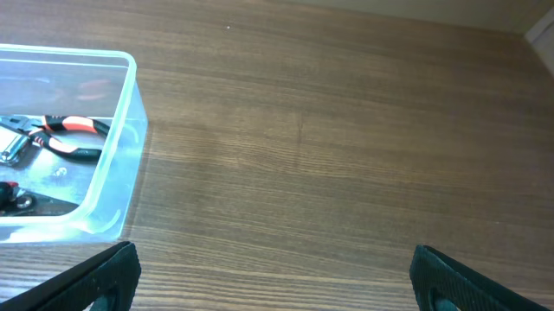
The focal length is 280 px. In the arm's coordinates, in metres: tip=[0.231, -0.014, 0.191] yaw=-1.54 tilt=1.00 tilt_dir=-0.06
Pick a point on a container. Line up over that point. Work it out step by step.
Container: at (58, 81)
Spot straight below the gripper: (246, 305)
Offset right in the picture ~ -0.226 m
Offset up in the picture ~ 0.215 m
Picture right, in the arm's axes = (cos(yaw), sin(yaw)) = (cos(-1.54), sin(-1.54)) = (0.031, -1.000)
Picture up, in the arm's axes = (-sin(yaw), cos(yaw)) = (1.000, 0.031)
Move = offset right * picture right + offset up * picture up = -0.226 * (0.031, -1.000) + 0.215 * (1.000, 0.031) = (0.208, 0.233) m
Goal = tip + move = (0.231, -0.014) + (0.208, 0.233) = (0.439, 0.219) m
Distance to move = sqrt(0.208**2 + 0.233**2) = 0.312 m
Lined up before moving (within 0.02 m)? 0.312 >= 0.02, so no
